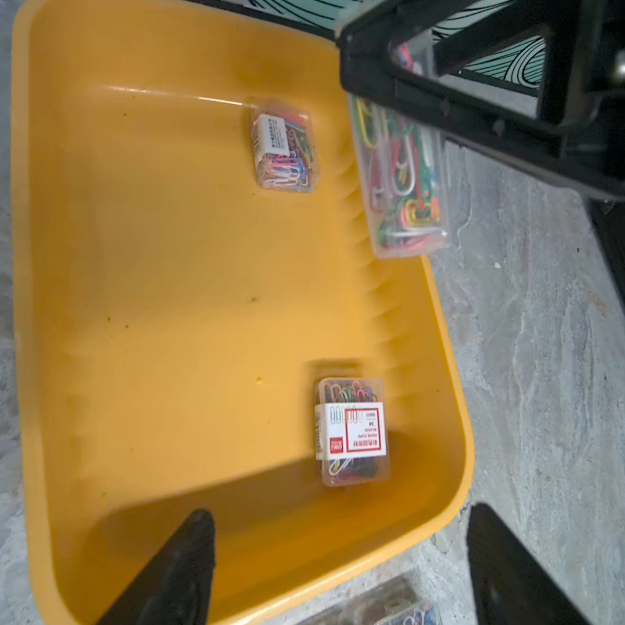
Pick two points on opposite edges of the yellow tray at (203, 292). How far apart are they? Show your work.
Real size: about 25.2 cm
Edge pixels: (15, 315), (436, 293)
Size in pixels = sqrt((436 - 15)^2 + (315 - 293)^2) = 422 px
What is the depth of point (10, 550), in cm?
20.6
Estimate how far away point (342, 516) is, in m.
0.265
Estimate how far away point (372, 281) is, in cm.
34.7
